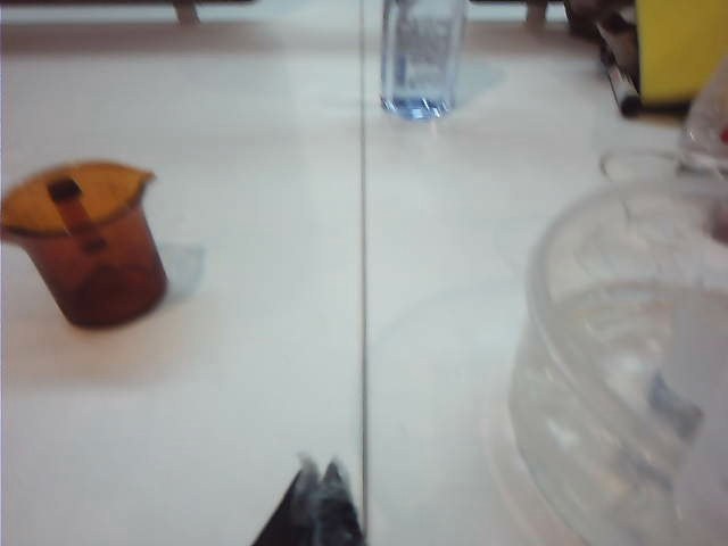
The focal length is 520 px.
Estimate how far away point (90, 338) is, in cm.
24.3
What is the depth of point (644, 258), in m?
0.28
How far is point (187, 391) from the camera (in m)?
0.22
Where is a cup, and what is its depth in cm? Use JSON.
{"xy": [84, 240], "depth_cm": 21.0}
